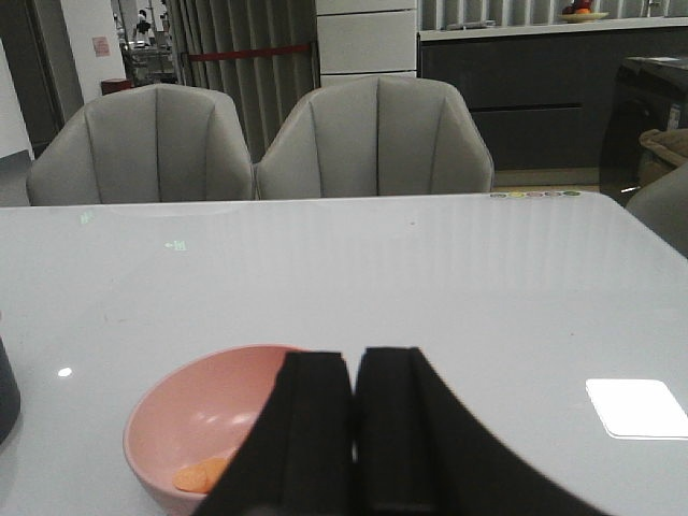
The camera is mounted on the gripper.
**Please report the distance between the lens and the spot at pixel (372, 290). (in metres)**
0.584 m

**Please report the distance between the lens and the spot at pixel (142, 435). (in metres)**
0.327 m

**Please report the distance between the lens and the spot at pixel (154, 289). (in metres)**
0.618 m

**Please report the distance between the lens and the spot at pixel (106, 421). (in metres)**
0.408 m

